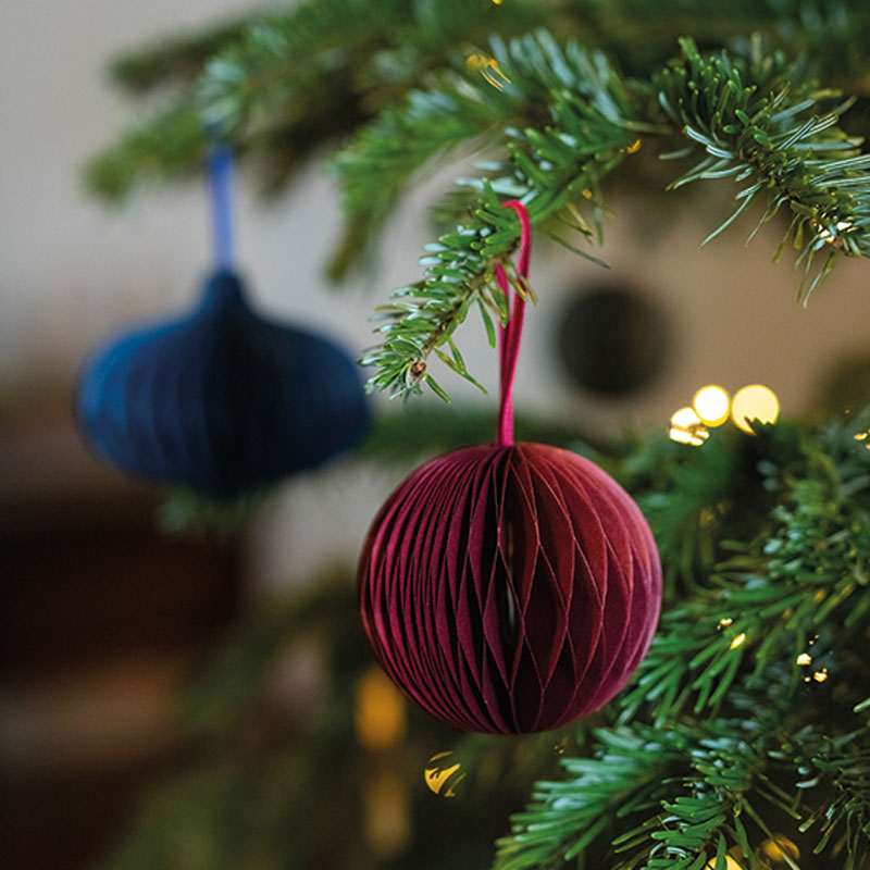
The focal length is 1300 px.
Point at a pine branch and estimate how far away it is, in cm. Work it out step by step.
Pixel: (525, 178)
Endpoints: (392, 394), (604, 58)
Apparent size = √((604 − 392)² + (394 − 58)²) = 397 px
True size ≈ 9.4 cm
Distance from the camera = focal length × true size / apparent size = 1300 × 9.4 / 397 = 30.8 cm
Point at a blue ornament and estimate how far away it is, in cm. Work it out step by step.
Pixel: (221, 398)
Endpoints: (77, 398), (364, 398)
Apparent size = 364 − 77 = 287 px
True size ≈ 10.8 cm
Distance from the camera = focal length × true size / apparent size = 1300 × 10.8 / 287 = 48.9 cm
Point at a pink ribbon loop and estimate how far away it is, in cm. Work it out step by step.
Pixel: (512, 327)
Endpoints: (504, 445), (519, 201)
Apparent size = √((519 − 504)² + (445 − 201)²) = 244 px
True size ≈ 5.5 cm
Distance from the camera = focal length × true size / apparent size = 1300 × 5.5 / 244 = 29.3 cm
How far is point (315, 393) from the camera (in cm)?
49.2
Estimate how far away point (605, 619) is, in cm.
28.9
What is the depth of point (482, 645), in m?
0.29
